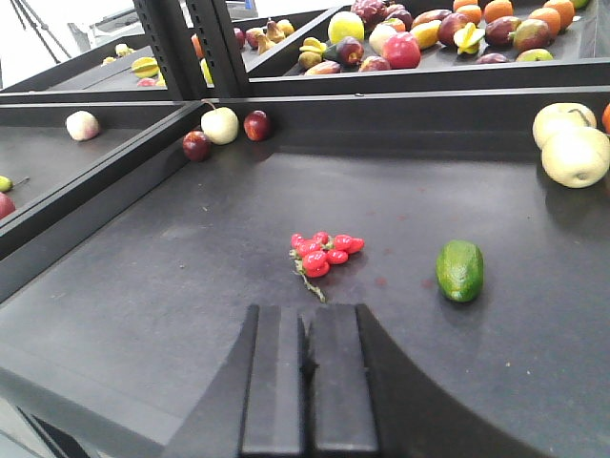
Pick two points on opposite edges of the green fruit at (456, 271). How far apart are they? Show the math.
Real size ≈ 4.7 cm
Opposite edges: (437, 271), (482, 271)
Size in pixels = 482 − 437 = 45 px
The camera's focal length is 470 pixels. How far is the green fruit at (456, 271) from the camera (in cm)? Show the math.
Depth = focal length × real size / size in pixels = 470 × 4.7 / 45 = 49.1 cm
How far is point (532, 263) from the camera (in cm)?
55.0
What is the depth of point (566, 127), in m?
0.675
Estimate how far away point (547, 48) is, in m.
1.105
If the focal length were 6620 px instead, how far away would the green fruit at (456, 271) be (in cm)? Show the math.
Depth = focal length × real size / size in pixels = 6620 × 4.7 / 45 = 691.4 cm
